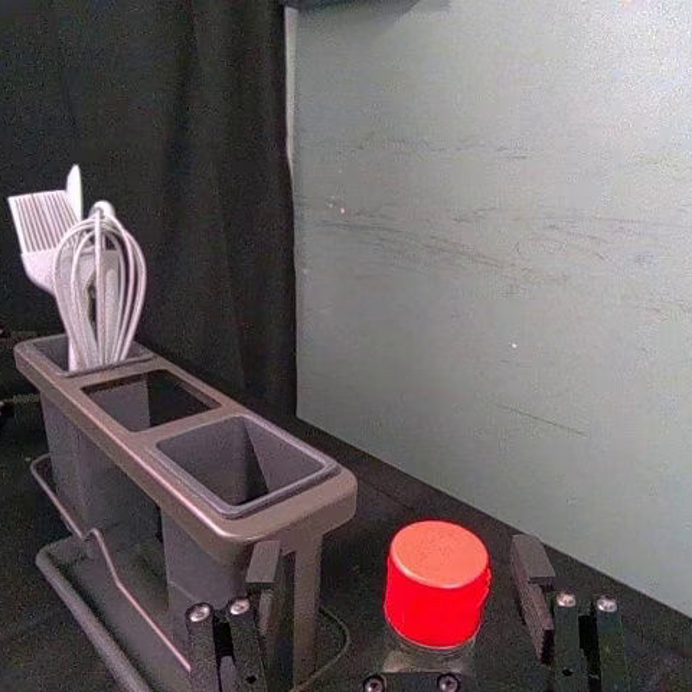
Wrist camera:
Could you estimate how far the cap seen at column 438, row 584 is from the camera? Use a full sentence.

Looking through the camera, the cap seen at column 438, row 584 is about 6.0 in away.

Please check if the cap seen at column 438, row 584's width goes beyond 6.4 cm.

No

